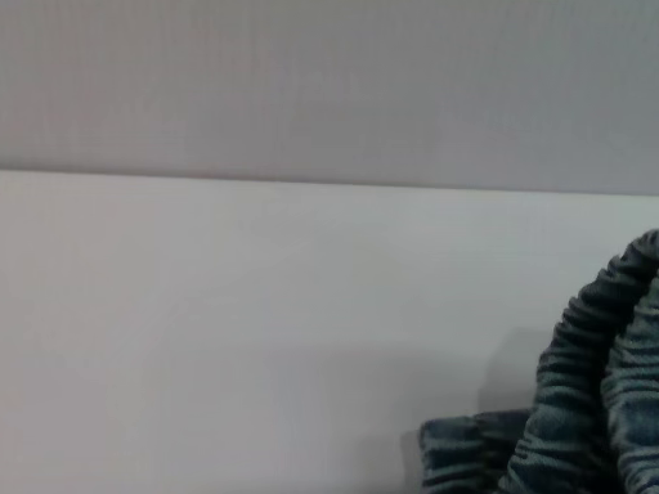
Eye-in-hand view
Question: the camera and the spot at pixel (496,25) less than 20 centimetres apart?
A) No
B) Yes
Answer: A

Question: i need the depth for the spot at pixel (77,149)
A) 9.2 centimetres
B) 5.0 centimetres
C) 31.8 centimetres
D) 17.1 centimetres
Answer: C

Question: How far is the spot at pixel (391,431) from where the picture was taken?
A) 108.0 centimetres
B) 24.3 centimetres
C) 51.3 centimetres
Answer: B

Question: For the spot at pixel (242,14) and the spot at pixel (375,470), which is farther from the camera?
A) the spot at pixel (375,470)
B) the spot at pixel (242,14)
Answer: B

Question: Given 60 centimetres, is the spot at pixel (77,380) nearer the camera than that?
A) No
B) Yes
Answer: B

Question: how far between the spot at pixel (391,431) and the spot at pixel (375,470)
Answer: 1.4 centimetres

Question: Is the gap between the camera and the spot at pixel (19,376) smaller than 60 centimetres?
A) Yes
B) No
Answer: A

